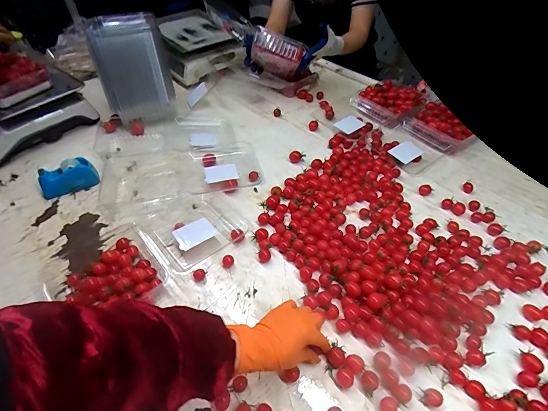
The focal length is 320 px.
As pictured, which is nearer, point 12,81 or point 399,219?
point 399,219

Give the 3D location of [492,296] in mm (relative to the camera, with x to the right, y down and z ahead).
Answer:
(380, 158, 561)

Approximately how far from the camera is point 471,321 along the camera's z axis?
534mm

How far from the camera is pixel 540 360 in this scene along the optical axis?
484mm

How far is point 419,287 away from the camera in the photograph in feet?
1.873

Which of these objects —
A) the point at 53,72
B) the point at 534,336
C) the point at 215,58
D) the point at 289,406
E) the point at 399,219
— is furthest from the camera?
the point at 215,58

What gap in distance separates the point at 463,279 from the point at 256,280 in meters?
0.378

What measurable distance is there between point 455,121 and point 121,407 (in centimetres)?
92.0

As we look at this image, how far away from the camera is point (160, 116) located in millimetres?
888

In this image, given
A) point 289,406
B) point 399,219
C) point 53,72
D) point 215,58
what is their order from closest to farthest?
point 289,406, point 399,219, point 53,72, point 215,58

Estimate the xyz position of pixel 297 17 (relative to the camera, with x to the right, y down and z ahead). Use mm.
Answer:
(95, -748, 1284)

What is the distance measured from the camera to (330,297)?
0.560 m

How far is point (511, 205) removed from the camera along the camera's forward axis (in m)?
0.734

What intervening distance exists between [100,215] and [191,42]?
62.6cm

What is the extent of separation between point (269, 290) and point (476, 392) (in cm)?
34.4

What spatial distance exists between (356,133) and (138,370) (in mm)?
747

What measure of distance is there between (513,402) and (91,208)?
0.824 metres

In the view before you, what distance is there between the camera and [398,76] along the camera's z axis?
1.475m

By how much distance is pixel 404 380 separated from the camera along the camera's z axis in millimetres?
475

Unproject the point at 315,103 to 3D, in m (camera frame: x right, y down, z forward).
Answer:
(0.131, -0.321, 1.011)

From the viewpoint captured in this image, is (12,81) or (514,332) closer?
(514,332)

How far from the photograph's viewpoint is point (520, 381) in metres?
0.476

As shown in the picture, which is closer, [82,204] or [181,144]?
[82,204]
